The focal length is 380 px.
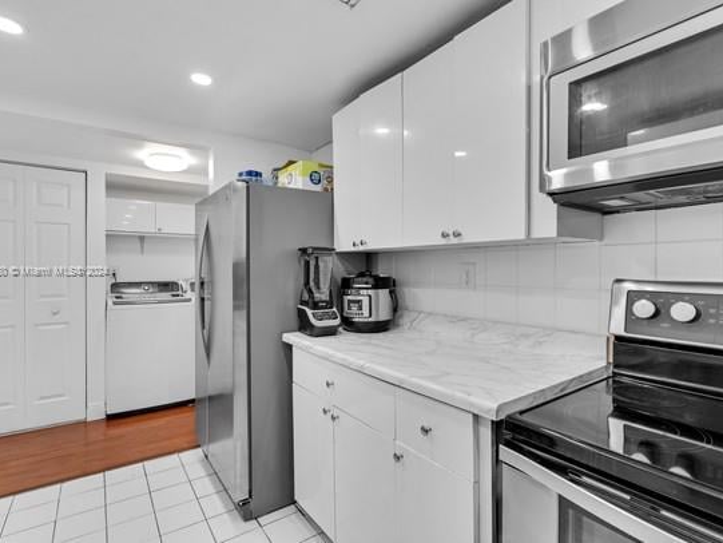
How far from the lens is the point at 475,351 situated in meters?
1.53

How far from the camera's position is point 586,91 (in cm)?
102

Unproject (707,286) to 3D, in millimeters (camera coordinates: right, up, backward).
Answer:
(943, -42, -1037)

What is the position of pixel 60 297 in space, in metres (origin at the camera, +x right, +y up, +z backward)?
(-2.51, -0.22, -3.18)

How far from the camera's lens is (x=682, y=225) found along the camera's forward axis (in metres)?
1.18

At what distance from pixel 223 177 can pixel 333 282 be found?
49.1 inches

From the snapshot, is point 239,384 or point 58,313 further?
point 58,313

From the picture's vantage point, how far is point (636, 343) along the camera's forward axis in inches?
45.0

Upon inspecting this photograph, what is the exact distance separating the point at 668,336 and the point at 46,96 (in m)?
3.05

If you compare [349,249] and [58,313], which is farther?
[58,313]

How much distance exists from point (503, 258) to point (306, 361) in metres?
1.01

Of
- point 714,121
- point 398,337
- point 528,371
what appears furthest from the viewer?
point 398,337

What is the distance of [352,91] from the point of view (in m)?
2.13

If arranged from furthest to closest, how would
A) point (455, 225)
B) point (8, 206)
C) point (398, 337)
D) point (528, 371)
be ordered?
point (8, 206), point (398, 337), point (455, 225), point (528, 371)

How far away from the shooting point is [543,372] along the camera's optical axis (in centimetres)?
120

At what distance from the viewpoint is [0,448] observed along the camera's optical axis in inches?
108

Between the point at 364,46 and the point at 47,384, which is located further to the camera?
the point at 47,384

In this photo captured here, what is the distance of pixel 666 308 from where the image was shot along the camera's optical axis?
1.09 metres

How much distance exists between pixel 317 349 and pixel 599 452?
113 cm

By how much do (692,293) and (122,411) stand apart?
3874 mm

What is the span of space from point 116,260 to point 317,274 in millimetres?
2973

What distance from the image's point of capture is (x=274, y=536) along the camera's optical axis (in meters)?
1.75

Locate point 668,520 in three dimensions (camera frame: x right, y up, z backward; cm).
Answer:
(51, -41, -63)
